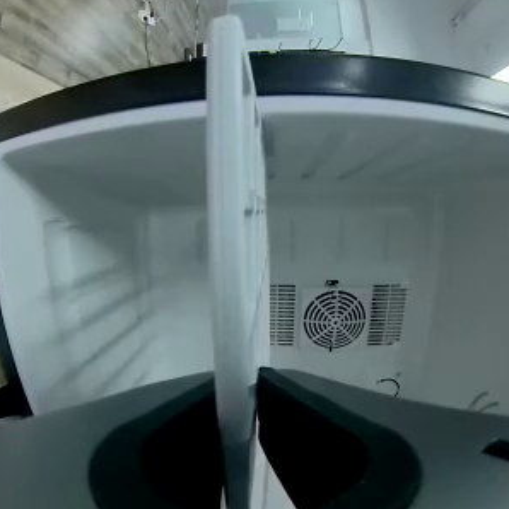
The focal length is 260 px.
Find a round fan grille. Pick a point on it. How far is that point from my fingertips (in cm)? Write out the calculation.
Where the fingertips would meet: at (261, 357), depth ≈ 11.0 cm
Round fan grille: at (333, 318), depth ≈ 27.0 cm
Ahead = object depth - fingertip depth = 27.0 - 11.0 = 16.0 cm
Right of the fingertips ≈ 9.2 cm
Down from the fingertips ≈ 3.6 cm
Total distance = √(ahead² + right² + down²) = √(16.0² + 9.2² + 3.6²) = 18.8 cm
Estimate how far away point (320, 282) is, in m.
0.267
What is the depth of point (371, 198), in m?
0.249
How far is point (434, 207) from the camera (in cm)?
24.2
